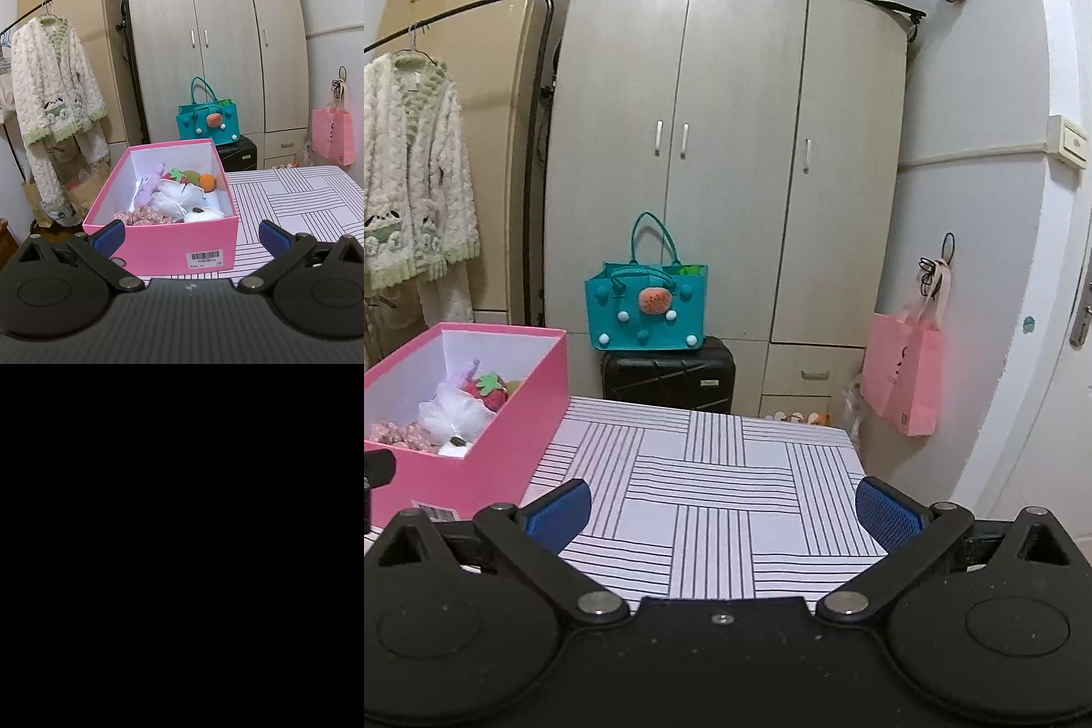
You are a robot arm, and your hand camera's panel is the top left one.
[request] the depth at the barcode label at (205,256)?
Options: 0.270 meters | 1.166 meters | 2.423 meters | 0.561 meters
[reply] 0.270 meters
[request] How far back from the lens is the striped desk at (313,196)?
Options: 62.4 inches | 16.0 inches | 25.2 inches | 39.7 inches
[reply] 16.0 inches
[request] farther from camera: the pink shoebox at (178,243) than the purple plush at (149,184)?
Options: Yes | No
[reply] No
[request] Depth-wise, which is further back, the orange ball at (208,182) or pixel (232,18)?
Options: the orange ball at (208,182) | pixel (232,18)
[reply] pixel (232,18)
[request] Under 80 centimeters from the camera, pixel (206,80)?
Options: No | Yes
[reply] No
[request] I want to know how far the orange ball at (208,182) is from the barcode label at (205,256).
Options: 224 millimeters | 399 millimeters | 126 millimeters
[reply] 224 millimeters
